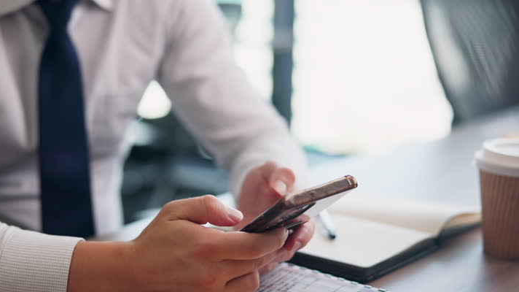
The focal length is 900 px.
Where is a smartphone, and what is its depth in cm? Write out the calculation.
Pixel: (302, 204)
Endpoints: (242, 231), (356, 181)
Size in pixels = sqrt((356 - 242)^2 + (231 - 181)^2) = 124 px
True size: about 11.0 cm
Distance = focal length * true size / size in pixels = 900 * 11.0 / 124 = 79.8 cm
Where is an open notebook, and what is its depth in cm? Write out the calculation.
Pixel: (382, 235)
Endpoints: (291, 260), (478, 212)
Size in pixels = sqrt((478 - 291)^2 + (260 - 212)^2) = 193 px
True size: about 22.6 cm
Distance = focal length * true size / size in pixels = 900 * 22.6 / 193 = 105.4 cm
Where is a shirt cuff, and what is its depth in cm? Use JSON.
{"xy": [33, 271], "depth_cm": 88.3}
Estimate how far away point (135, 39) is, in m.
1.333
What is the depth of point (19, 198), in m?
1.318
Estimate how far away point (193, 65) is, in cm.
136.1
